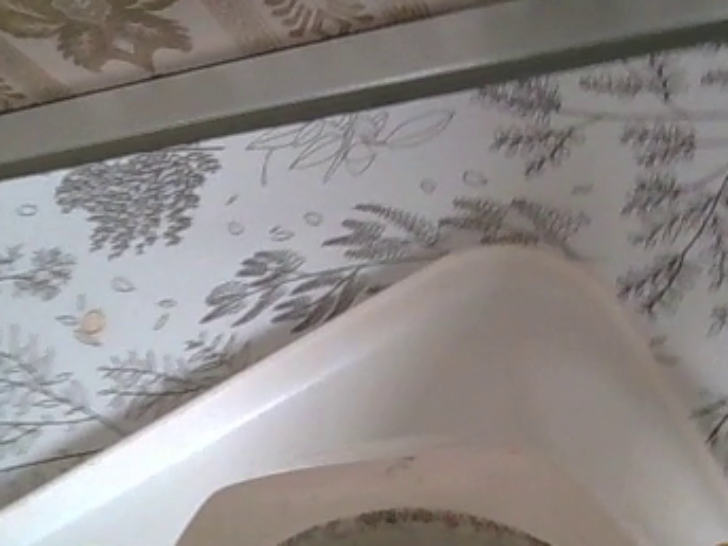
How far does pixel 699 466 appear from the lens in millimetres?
175

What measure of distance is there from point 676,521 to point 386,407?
0.073m

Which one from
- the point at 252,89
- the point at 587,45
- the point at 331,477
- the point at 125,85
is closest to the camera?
the point at 331,477

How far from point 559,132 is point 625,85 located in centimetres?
2.1

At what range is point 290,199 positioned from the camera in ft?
0.801

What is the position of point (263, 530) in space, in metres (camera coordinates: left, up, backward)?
(0.009, -0.023, -0.074)

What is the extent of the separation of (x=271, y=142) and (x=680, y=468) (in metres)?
0.148

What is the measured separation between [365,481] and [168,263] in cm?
18.7

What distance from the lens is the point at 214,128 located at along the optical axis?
26.8cm

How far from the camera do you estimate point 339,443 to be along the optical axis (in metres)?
0.211

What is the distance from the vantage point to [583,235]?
21.0cm

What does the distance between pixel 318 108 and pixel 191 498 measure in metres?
0.120

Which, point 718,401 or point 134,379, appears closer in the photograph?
point 718,401

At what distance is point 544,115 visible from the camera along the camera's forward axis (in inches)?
8.80

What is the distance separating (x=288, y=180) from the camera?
0.809ft

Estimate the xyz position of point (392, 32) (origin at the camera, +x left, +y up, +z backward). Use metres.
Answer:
(-0.009, 0.078, -0.269)

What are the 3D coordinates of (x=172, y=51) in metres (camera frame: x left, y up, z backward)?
(0.067, 0.077, -0.291)

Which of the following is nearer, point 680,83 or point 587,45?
point 680,83

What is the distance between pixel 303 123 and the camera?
0.826 ft

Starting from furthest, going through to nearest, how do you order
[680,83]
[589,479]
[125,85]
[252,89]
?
[125,85]
[252,89]
[680,83]
[589,479]

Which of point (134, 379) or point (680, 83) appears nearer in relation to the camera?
point (680, 83)

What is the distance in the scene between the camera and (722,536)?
0.172 meters

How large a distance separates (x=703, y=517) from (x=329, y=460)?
0.293 feet
